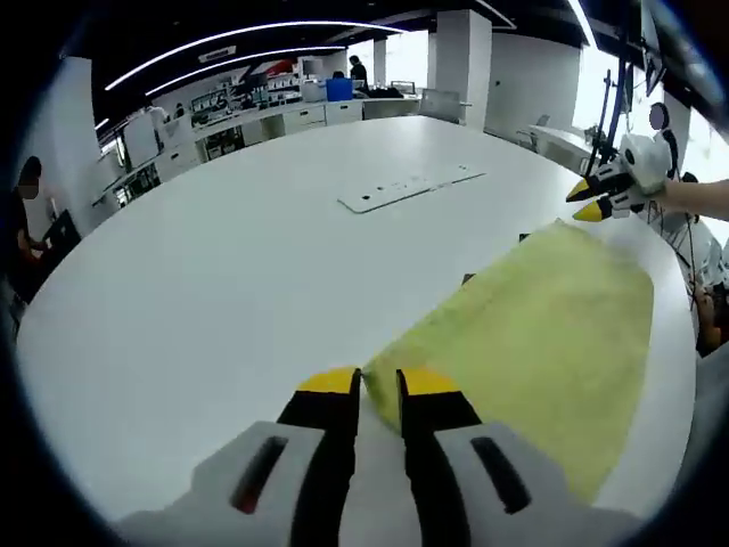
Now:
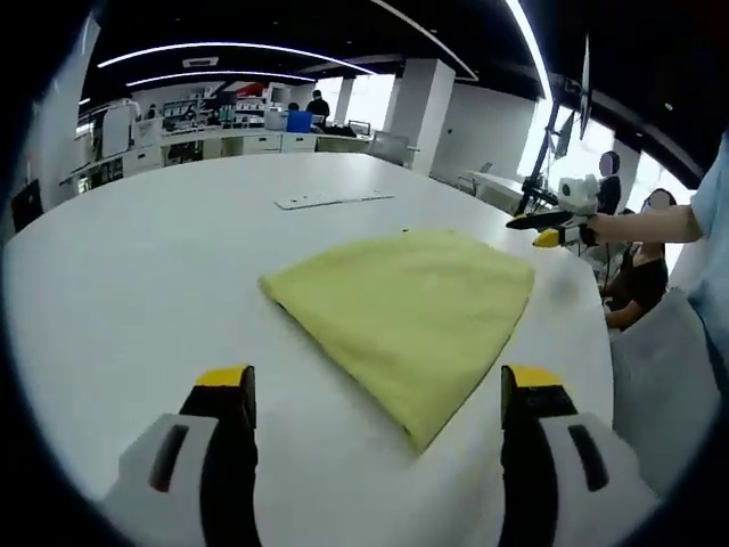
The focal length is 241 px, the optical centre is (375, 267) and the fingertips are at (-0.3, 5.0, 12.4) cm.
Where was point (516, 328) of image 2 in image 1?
[644, 381]
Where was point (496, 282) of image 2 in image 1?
[624, 309]
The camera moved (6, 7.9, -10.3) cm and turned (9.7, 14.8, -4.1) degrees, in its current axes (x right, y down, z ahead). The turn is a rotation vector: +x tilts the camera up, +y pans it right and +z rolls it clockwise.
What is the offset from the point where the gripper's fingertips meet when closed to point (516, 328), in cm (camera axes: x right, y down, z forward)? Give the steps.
In image 1: (644, 381)
Lens distortion: too large to triangulate
Estimated depth ≈ 24.3 cm
Right of the camera ≈ 16.7 cm
Down from the camera ≈ 7.2 cm
Offset = (right, down, depth) − fingertips = (16.7, 7.2, 24.3) − (-0.3, 5.0, 12.4) = (17.0, 2.2, 11.9) cm
Between the fingers? no
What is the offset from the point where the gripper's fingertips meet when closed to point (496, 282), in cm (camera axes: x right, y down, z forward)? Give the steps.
In image 1: (624, 309)
Lens distortion: too large to triangulate
Estimated depth ≈ 32.2 cm
Right of the camera ≈ 17.7 cm
Down from the camera ≈ 2.1 cm
Offset = (right, down, depth) − fingertips = (17.7, 2.1, 32.2) − (-0.3, 5.0, 12.4) = (18.0, -2.9, 19.8) cm
Between the fingers? no
